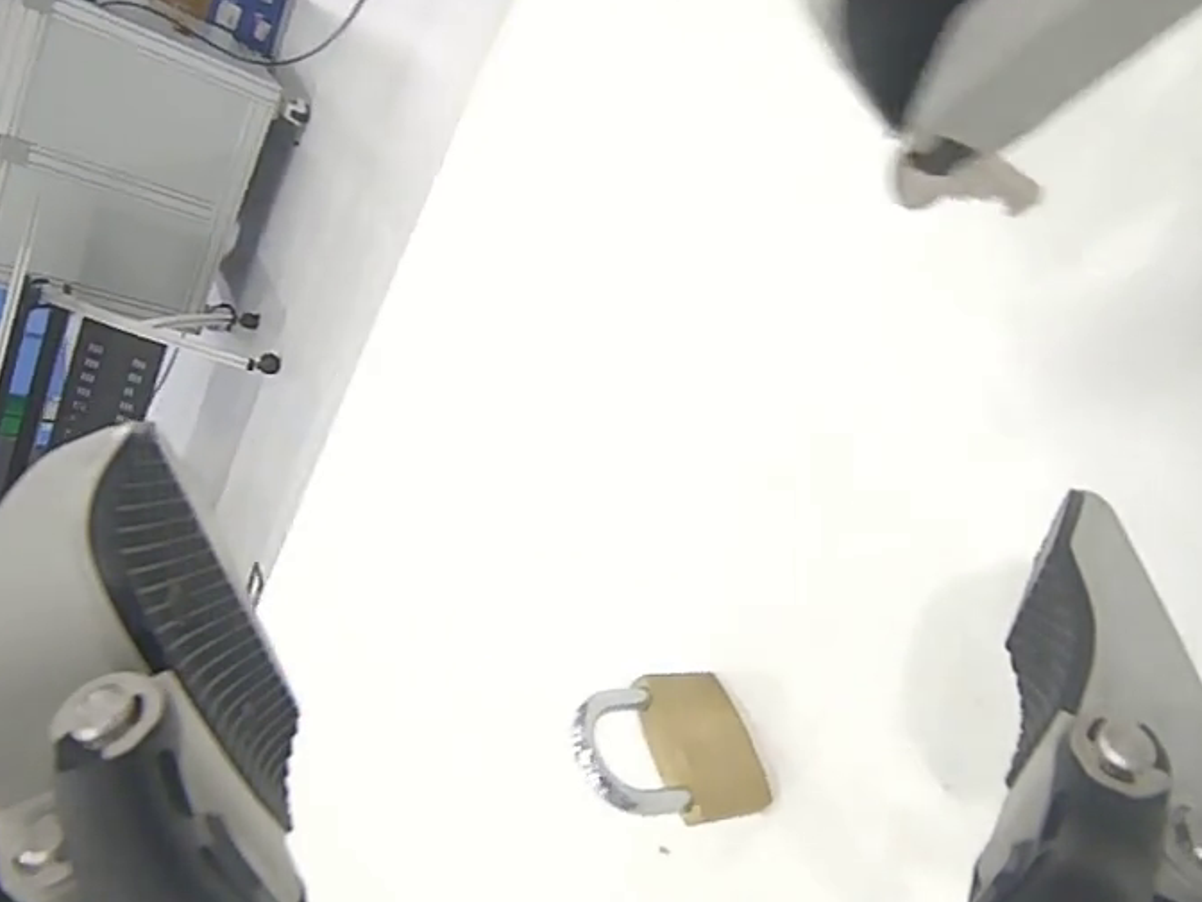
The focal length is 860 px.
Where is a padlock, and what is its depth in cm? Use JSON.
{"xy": [700, 754], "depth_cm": 25.2}
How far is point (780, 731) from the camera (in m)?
0.259
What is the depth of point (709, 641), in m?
0.283
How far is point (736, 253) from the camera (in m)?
0.301
